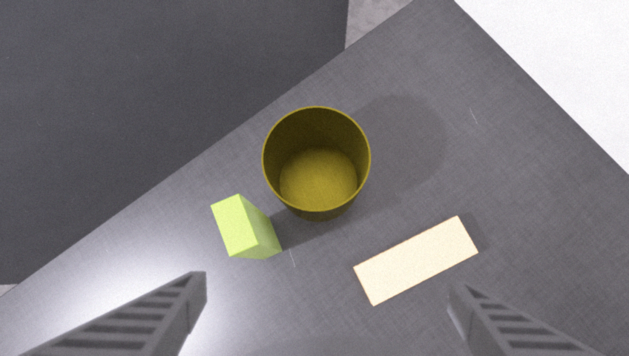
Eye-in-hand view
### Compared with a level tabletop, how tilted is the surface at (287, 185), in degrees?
0

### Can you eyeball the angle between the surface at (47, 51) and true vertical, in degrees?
0

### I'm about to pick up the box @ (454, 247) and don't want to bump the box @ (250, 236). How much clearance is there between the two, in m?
0.094

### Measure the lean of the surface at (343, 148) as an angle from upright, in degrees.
3

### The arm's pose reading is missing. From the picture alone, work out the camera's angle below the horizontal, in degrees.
77

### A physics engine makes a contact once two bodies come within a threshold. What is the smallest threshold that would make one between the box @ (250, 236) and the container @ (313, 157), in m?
0.025

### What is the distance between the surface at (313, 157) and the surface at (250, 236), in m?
0.219

